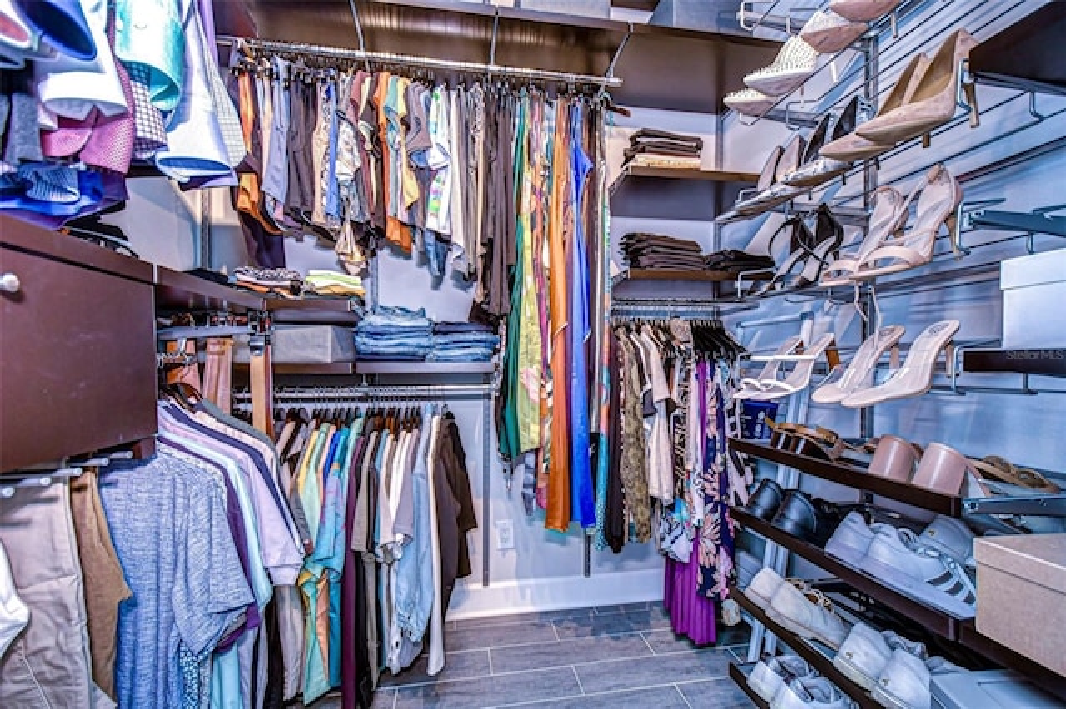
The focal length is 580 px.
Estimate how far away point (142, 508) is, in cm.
97.9
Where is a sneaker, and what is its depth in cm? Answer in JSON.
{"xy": [920, 571], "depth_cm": 107.0}
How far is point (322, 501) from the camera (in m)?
1.522
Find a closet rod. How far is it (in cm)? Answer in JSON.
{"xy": [422, 62], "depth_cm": 166.3}
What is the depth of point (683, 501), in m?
1.773
